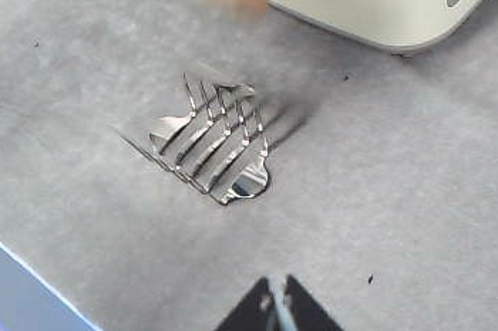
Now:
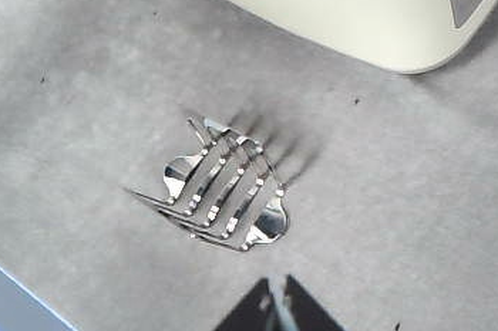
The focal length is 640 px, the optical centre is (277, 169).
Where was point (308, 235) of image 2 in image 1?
[288, 192]
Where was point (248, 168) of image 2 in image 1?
[235, 130]
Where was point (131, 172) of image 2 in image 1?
[116, 130]
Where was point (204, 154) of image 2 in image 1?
[192, 116]
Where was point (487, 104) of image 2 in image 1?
[469, 85]
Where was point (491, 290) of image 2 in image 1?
[465, 248]
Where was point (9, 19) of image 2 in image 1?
out of view
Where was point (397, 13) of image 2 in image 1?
out of view
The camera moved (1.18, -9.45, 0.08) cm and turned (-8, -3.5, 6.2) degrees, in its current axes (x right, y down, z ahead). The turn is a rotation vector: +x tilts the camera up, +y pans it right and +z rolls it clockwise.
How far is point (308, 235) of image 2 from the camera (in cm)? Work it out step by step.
Same point in image 1: (288, 192)
Lens distortion: small
Corrected for the turn = (288, 192) rotated by (8, 3.5, -6.2) degrees = (325, 99)
Disparity in y = 99 - 235 = -136 px
Pixels from centre = 99 - 169 = -70 px
Depth = (focal length * move down - pixels from centre * move ahead) / disparity = (640 * (-9.45) - (-70) * 0.08) / (-136) = (-6048 - (-5.6)) / (-136) = -6042.4 / (-136) = 44.4 cm
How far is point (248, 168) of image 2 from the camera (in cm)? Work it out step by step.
Same point in image 1: (235, 130)
Lens distortion: small
Corrected for the turn = (235, 130) rotated by (8, 3.5, -6.2) degrees = (265, 42)
Disparity in y = 42 - 168 = -126 px
Pixels from centre = 42 - 169 = -127 px
Depth = (focal length * move down - pixels from centre * move ahead) / disparity = (640 * (-9.45) - (-127) * 0.08) / (-126) = (-6048 - (-10.16)) / (-126) = -6037.84 / (-126) = 47.9 cm
